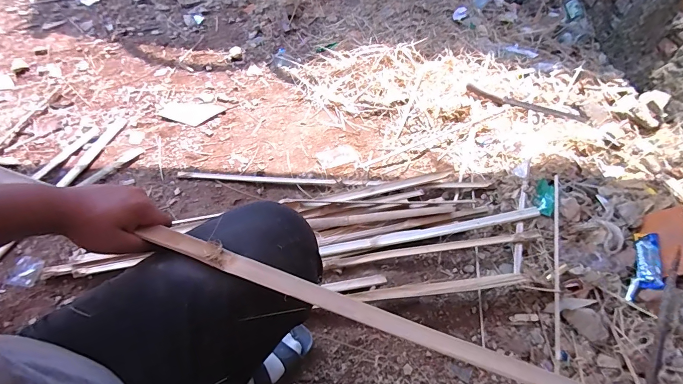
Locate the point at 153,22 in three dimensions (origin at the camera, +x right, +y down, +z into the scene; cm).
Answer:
(-78.9, -71.3, 152.8)

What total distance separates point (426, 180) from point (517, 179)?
0.261 metres

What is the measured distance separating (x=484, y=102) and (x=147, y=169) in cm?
108.2

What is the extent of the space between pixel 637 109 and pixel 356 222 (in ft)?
3.576

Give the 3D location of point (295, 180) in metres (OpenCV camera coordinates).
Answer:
(-0.131, -0.032, 1.037)

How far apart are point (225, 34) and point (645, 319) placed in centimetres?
164.9

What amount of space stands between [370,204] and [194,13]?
4.036 feet

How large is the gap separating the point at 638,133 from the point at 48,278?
5.675 feet

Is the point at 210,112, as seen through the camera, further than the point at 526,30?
No

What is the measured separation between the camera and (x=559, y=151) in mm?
1095

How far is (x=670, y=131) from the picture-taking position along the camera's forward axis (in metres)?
1.213

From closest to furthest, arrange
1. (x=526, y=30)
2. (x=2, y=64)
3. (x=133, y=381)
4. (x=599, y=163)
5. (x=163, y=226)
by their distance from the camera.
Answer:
1. (x=133, y=381)
2. (x=163, y=226)
3. (x=599, y=163)
4. (x=2, y=64)
5. (x=526, y=30)

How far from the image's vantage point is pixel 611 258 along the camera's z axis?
90.5cm

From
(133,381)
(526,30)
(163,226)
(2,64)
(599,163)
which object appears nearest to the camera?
(133,381)

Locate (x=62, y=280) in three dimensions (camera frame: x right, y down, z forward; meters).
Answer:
(-0.617, 0.195, 0.802)

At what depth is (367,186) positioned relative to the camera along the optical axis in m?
1.022

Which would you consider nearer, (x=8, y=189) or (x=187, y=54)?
(x=8, y=189)

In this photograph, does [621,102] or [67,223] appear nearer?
[67,223]

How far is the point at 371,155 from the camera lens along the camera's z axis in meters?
1.131

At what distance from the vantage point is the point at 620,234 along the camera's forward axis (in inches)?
36.69

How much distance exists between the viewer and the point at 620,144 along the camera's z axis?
1.149 metres

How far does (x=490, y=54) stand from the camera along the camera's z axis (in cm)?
139.3

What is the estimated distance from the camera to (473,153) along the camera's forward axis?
1.141m
